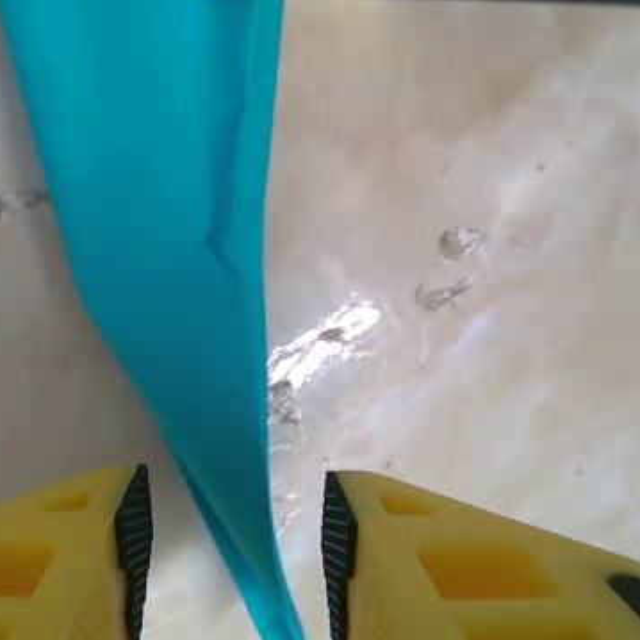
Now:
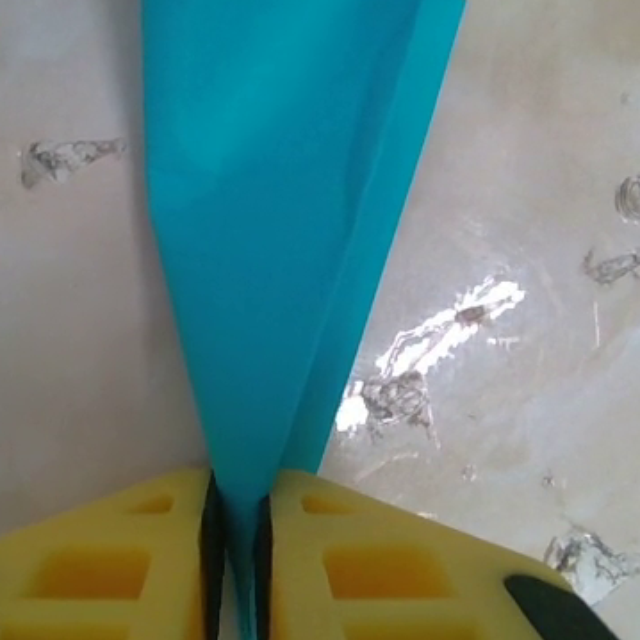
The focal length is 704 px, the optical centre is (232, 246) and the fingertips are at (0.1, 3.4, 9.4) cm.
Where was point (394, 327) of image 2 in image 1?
[271, 344]
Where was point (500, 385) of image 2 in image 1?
[352, 390]
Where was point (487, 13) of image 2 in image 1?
[345, 99]
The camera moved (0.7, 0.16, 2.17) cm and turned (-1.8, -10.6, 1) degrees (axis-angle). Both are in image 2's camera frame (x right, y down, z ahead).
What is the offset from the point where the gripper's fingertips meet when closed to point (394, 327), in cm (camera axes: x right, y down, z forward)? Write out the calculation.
Same point in image 1: (271, 344)
Lens distortion: small
Corrected for the turn = (271, 344) rotated by (1.8, 10.6, -1) degrees = (406, 322)
Shift in x = 406 - 394 = 12 px
Pixels from centre = 406 - 232 = 174 px
Depth = (focal length · move right - pixels from centre · move ahead) / shift = (704 · 0.7 - 174 · 2.17) / 12 = (492.8 - 377.58) / 12 = 115.22 / 12 = 9.6 cm
Right of the camera = (x - centre x) · depth / focal length = (394 - 232) · 9.6 / 704 = 2.2 cm
Down from the camera = (y - centre y) · depth / focal length = (327 - 246) · 9.6 / 704 = 1.1 cm
From the fingertips = (right, down, depth) - fingertips = (2.2, 1.1, 9.6) - (0.1, 3.4, 9.4) = (2.1, -2.3, 0.2) cm
Is that point where the fingertips would close? no
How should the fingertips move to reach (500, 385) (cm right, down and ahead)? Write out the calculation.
Same point in image 1: (352, 390)
Lens distortion: small
Corrected for the turn = (352, 390) rotated by (1.8, 10.6, -1) degrees = (493, 370)
Shift in y = 370 - 385 = -15 px
Pixels from centre = 370 - 246 = 124 px
Depth = (focal length · move down - pixels from centre · move ahead) / shift = (704 · 0.16 - 124 · 2.17) / (-15) = (112.64 - 269.08) / (-15) = -156.44 / (-15) = 10.4 cm
Right of the camera = (x - centre x) · depth / focal length = (500 - 232) · 10.4 / 704 = 4.0 cm
Down from the camera = (y - centre y) · depth / focal length = (385 - 246) · 10.4 / 704 = 2.1 cm
From the fingertips = (right, down, depth) - fingertips = (4.0, 2.1, 10.4) - (0.1, 3.4, 9.4) = (3.9, -1.3, 1.0) cm
Is that point where the fingertips would close? no
